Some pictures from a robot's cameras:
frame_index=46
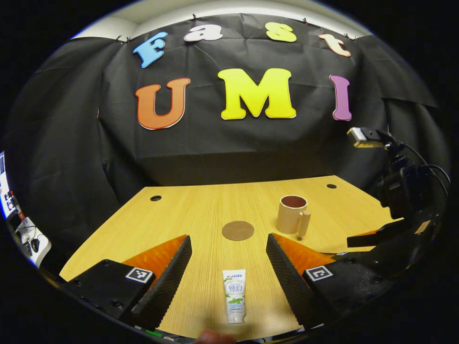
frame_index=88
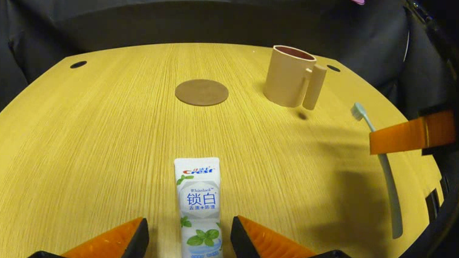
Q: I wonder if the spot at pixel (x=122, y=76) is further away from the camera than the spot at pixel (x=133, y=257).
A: yes
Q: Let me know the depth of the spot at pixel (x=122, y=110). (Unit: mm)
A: It's about 257 millimetres away.
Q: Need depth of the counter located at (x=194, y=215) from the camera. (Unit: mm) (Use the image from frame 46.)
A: Roughly 467 millimetres from the viewpoint.
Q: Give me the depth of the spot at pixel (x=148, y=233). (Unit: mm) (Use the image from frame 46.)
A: About 366 millimetres from the camera.
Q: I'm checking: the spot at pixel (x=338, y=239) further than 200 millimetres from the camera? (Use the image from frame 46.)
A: yes
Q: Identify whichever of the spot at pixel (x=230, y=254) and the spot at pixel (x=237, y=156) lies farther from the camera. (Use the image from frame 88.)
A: It's the spot at pixel (x=237, y=156).
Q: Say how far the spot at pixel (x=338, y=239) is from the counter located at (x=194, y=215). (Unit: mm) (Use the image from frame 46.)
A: That's roughly 440 millimetres.
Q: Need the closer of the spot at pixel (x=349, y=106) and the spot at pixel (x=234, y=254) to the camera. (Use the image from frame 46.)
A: The closer one is the spot at pixel (x=234, y=254).
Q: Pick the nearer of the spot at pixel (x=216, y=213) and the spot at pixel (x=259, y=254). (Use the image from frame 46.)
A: The spot at pixel (x=259, y=254) is closer to the camera.
